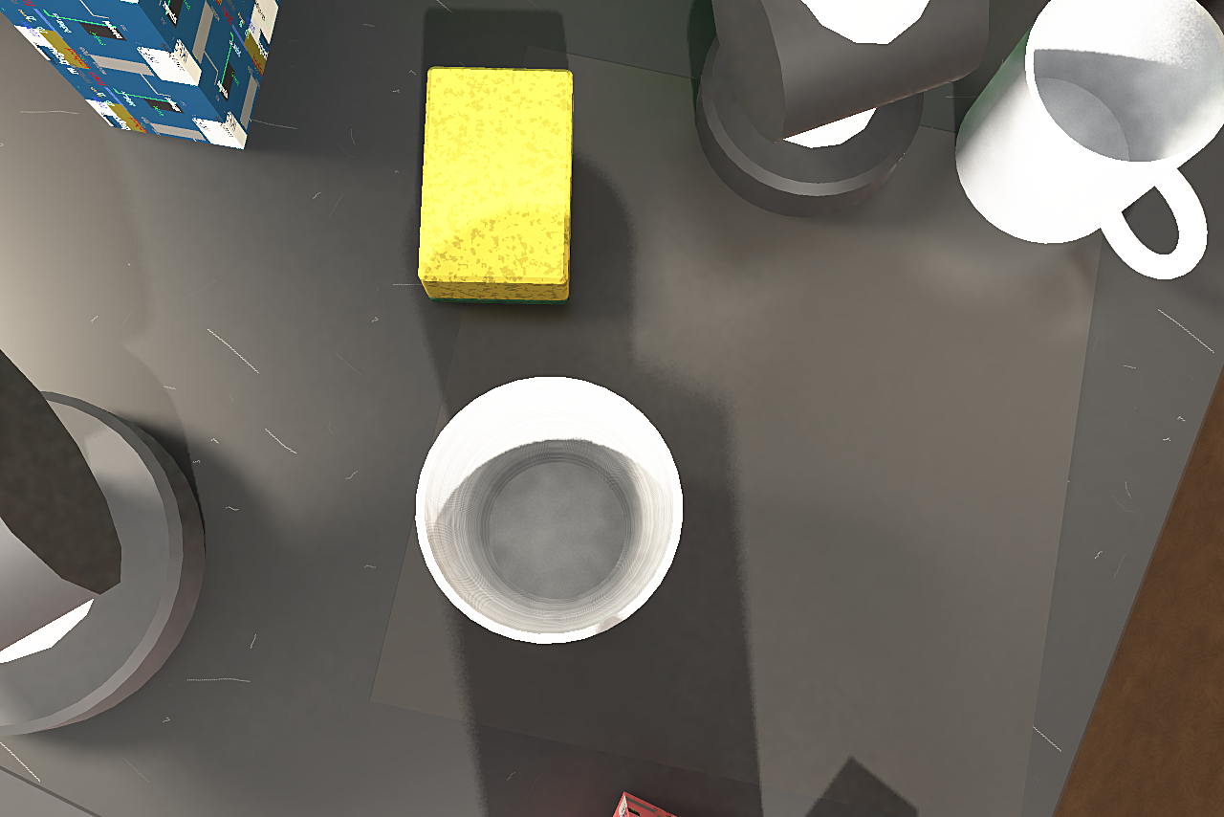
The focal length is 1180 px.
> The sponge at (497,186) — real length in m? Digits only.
0.099
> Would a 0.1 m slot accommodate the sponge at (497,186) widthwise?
Yes
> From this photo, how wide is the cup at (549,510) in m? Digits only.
0.090
